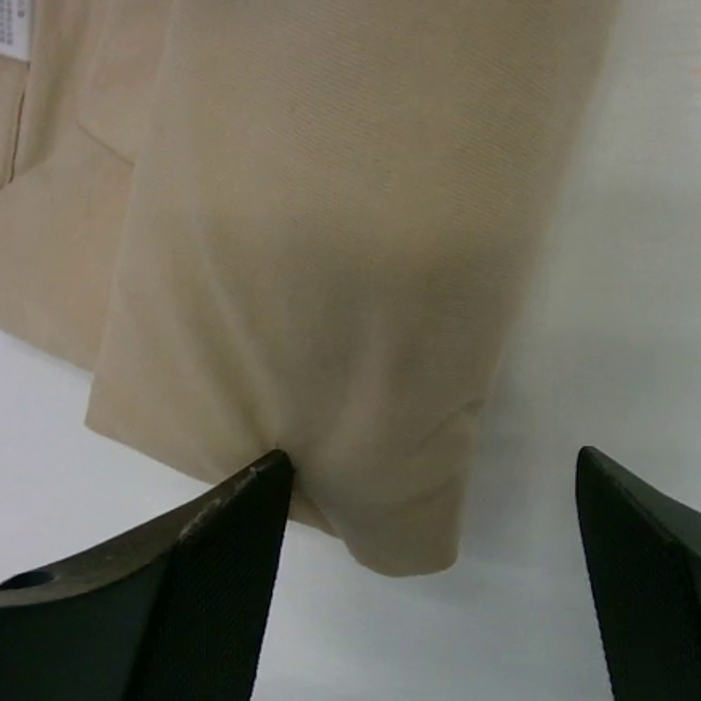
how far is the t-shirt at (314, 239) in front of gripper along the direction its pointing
Around 2.7 centimetres forward.
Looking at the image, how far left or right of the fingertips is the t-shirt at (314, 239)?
2.4 centimetres left.
